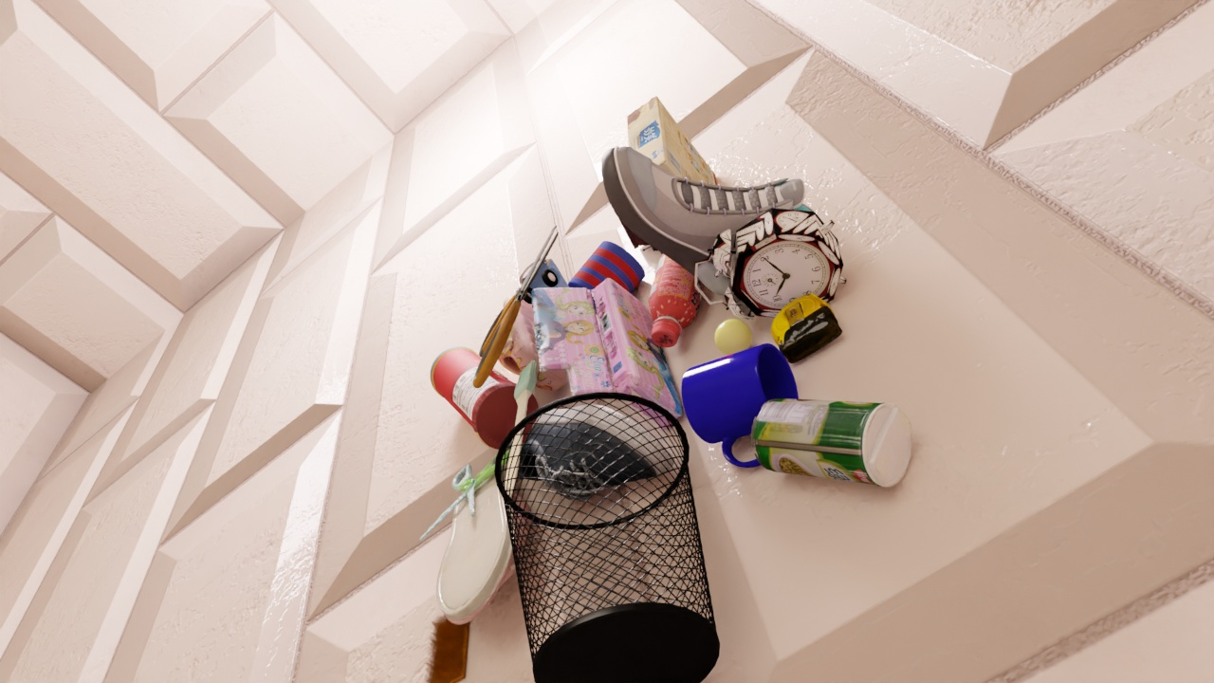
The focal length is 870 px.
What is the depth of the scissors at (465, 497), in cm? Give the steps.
Edge pixels: (493, 460), (420, 540)
True size parallel to the image plane ≈ 12.8 cm
Size in pixels = sqrt((493 - 420)^2 + (540 - 460)^2) = 108 px
Depth = focal length * true size / size in pixels = 870 * 12.8 / 108 = 103.1 cm
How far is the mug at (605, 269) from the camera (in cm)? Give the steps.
Edge pixels: (570, 279), (642, 279)
True size parallel to the image plane ≈ 9.9 cm
Size in pixels = 642 - 570 = 72 px
Depth = focal length * true size / size in pixels = 870 * 9.9 / 72 = 119.6 cm
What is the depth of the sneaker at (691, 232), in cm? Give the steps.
Edge pixels: (604, 187), (727, 285)
True size parallel to the image plane ≈ 17.0 cm
Size in pixels = sqrt((727 - 604)^2 + (285 - 187)^2) = 157 px
Depth = focal length * true size / size in pixels = 870 * 17.0 / 157 = 94.2 cm
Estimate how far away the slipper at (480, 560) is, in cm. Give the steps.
Edge pixels: (495, 478), (455, 623)
True size parallel to the image plane ≈ 16.7 cm
Size in pixels = sqrt((495 - 455)^2 + (623 - 478)^2) = 150 px
Depth = focal length * true size / size in pixels = 870 * 16.7 / 150 = 96.9 cm
